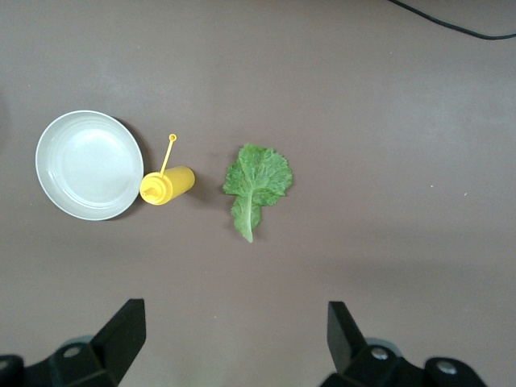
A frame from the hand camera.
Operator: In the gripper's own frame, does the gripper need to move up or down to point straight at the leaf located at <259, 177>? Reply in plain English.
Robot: In gripper coordinates, pointing straight at the leaf located at <259, 177> requires the gripper to move up.
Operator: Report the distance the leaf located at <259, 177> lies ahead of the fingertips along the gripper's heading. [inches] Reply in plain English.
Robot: The leaf located at <259, 177> lies ahead of the gripper tips, along the gripper axis, by 15.9 inches.
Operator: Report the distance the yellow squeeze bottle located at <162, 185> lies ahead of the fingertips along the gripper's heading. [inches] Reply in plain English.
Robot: The yellow squeeze bottle located at <162, 185> lies ahead of the gripper tips, along the gripper axis, by 11.0 inches.
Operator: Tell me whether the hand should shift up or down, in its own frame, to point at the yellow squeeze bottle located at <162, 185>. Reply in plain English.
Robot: For pointing at the yellow squeeze bottle located at <162, 185>, the required vertical shift in the gripper frame is up.
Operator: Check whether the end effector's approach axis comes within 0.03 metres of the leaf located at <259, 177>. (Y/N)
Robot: N
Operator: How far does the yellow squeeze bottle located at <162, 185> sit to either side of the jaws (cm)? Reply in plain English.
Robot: The side-to-side move that centers the gripper on the yellow squeeze bottle located at <162, 185> is 12.3 centimetres left.
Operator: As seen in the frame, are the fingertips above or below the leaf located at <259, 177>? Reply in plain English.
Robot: In the frame, the fingertips are below the leaf located at <259, 177>.
